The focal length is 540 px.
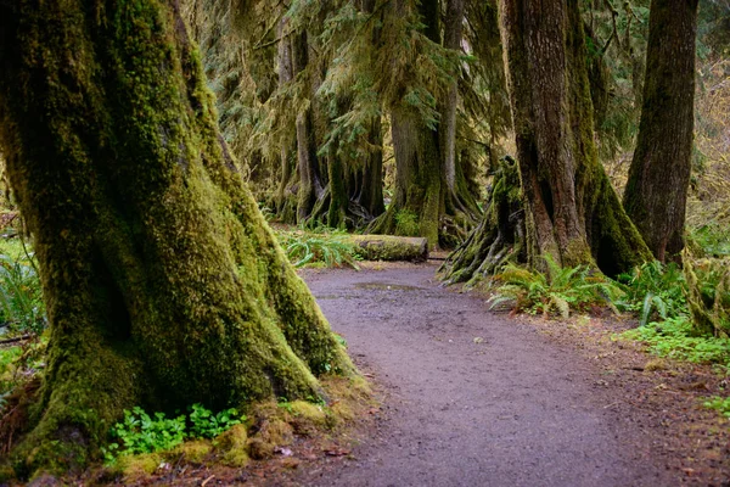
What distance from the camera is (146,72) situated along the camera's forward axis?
129 inches

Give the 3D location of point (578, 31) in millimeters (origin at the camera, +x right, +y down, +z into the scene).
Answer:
(3563, -3542, 9031)

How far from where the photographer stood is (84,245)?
3.27 m

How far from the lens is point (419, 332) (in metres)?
6.57

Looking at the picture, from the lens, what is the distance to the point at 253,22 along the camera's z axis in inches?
655

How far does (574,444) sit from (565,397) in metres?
0.89

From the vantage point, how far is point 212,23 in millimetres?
19812

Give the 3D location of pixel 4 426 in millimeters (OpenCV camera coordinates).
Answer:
(-2105, 1068, 3158)

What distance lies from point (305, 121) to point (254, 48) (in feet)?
9.64

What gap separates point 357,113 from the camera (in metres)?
13.8

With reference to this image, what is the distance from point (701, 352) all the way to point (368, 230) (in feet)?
41.8

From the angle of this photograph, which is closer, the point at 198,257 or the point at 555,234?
the point at 198,257

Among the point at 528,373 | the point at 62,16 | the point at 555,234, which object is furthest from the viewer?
the point at 555,234

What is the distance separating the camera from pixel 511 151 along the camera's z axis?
87.5 ft

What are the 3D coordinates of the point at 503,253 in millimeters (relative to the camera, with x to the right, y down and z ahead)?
(2448, 183, 9594)

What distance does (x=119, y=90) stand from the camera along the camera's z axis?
10.5ft

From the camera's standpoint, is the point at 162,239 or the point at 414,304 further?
the point at 414,304

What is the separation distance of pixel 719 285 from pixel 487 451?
10.3ft

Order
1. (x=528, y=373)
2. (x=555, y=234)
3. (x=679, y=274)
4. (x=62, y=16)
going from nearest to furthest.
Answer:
(x=62, y=16)
(x=528, y=373)
(x=679, y=274)
(x=555, y=234)

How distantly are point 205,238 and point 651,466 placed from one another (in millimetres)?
2989

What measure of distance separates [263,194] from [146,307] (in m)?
22.4

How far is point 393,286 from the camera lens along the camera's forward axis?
33.2 ft

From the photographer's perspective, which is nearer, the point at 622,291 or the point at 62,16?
the point at 62,16
